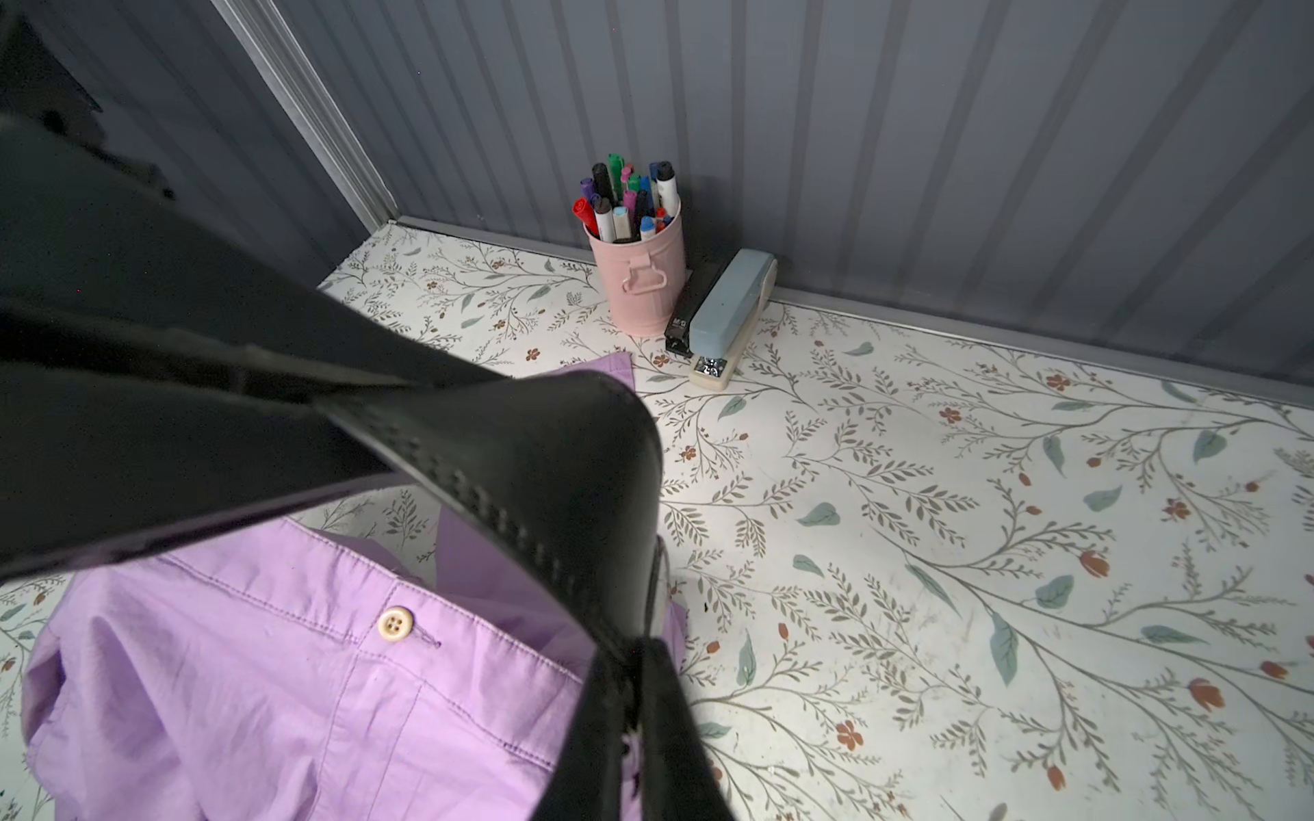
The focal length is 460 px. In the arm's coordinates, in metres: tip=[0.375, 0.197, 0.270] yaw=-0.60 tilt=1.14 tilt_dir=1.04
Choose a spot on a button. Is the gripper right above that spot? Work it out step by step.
Button: at (394, 622)
Where the gripper would land: (640, 665)
Error right in the picture ≈ -0.141 m
Error up in the picture ≈ 0.042 m
Picture right, in the arm's axes = (cos(yaw), sin(yaw)) = (cos(-0.60), sin(-0.60)) = (0.825, -0.565)
Picture up, in the arm's axes = (-sin(yaw), cos(yaw)) = (0.565, 0.825)
Move = error right · picture right + error up · picture up = -0.141 · (0.825, -0.565) + 0.042 · (0.565, 0.825) = (-0.093, 0.114) m
Target = tip + move = (0.375, 0.197) + (-0.093, 0.114) = (0.282, 0.311) m
Length of the move = √((-0.093)² + 0.114²) = 0.147 m
Lined up (within 0.02 m)? 0.147 ≥ 0.02, so no
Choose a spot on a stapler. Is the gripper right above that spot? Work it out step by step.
Stapler: at (723, 323)
Where the gripper would land: (640, 665)
Error right in the picture ≈ 0.045 m
Error up in the picture ≈ 0.283 m
Picture right, in the arm's axes = (cos(yaw), sin(yaw)) = (cos(-0.60), sin(-0.60)) = (0.825, -0.565)
Picture up, in the arm's axes = (-sin(yaw), cos(yaw)) = (0.565, 0.825)
Move = error right · picture right + error up · picture up = 0.045 · (0.825, -0.565) + 0.283 · (0.565, 0.825) = (0.197, 0.208) m
Target = tip + move = (0.375, 0.197) + (0.197, 0.208) = (0.572, 0.405) m
Length of the move = √(0.197² + 0.208²) = 0.286 m
Lined up (within 0.02 m)? 0.286 ≥ 0.02, so no
